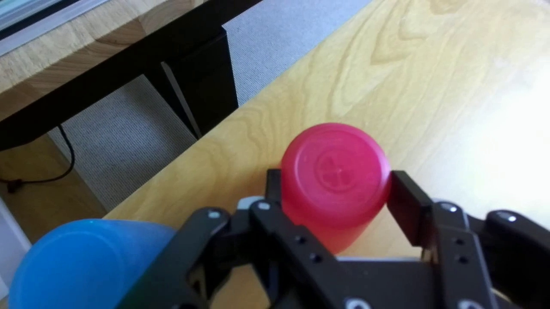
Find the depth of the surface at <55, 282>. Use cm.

13.6 centimetres.

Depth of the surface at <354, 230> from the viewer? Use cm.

15.7 centimetres.

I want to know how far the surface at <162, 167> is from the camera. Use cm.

105.2 centimetres.

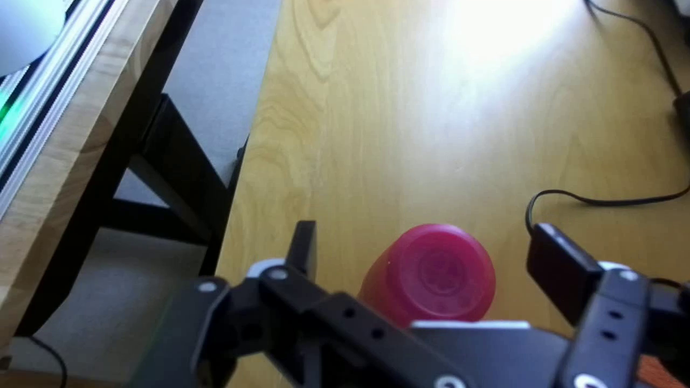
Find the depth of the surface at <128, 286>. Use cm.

106.8 centimetres.

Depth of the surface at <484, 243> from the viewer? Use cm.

33.4 centimetres.

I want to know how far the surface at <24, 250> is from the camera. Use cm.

34.9 centimetres.

